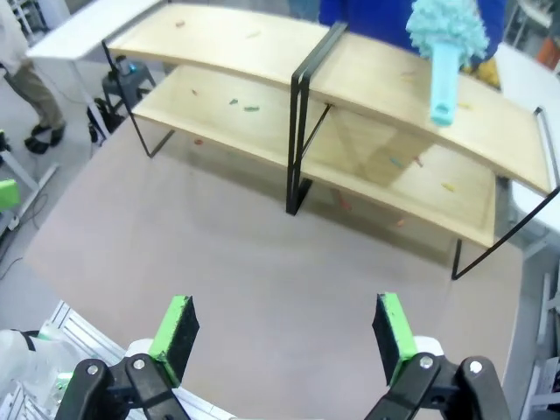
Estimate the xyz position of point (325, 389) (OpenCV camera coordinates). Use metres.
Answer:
(0.087, 0.328, 0.532)

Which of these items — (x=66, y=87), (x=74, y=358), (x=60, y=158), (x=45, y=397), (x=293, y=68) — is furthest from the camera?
(x=66, y=87)

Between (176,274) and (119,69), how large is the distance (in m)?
1.696

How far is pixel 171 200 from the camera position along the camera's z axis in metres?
0.727

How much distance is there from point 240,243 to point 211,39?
41.5 cm

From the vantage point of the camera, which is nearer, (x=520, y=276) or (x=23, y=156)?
(x=520, y=276)

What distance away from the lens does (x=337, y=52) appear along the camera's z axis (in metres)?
0.457

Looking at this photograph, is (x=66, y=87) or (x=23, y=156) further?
(x=66, y=87)

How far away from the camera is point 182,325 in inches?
4.51

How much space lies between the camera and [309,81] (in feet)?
1.299

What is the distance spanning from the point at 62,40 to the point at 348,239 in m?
1.757

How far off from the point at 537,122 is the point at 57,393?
117.5cm

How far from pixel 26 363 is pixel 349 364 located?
2.219ft

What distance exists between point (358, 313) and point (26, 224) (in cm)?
213.9

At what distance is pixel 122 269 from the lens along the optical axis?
641mm

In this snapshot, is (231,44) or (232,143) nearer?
(231,44)

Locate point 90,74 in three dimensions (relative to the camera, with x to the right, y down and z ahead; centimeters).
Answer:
(-172.9, -129.4, 231.3)

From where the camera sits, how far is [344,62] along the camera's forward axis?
44.5 cm

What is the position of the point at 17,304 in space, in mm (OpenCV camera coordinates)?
(-1567, 529, 1363)

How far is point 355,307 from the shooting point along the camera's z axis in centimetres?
61.0

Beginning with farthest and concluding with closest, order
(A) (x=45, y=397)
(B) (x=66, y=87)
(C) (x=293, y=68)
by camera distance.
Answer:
(B) (x=66, y=87)
(A) (x=45, y=397)
(C) (x=293, y=68)

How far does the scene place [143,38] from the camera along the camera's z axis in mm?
500

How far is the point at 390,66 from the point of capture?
1.472 feet
